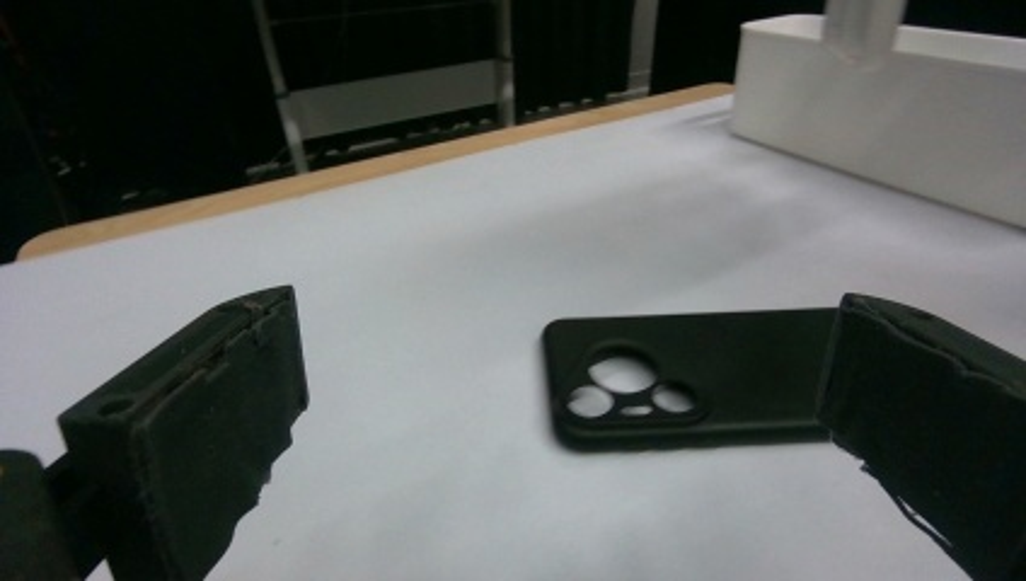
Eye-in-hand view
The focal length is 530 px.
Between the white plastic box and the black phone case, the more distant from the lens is the white plastic box.
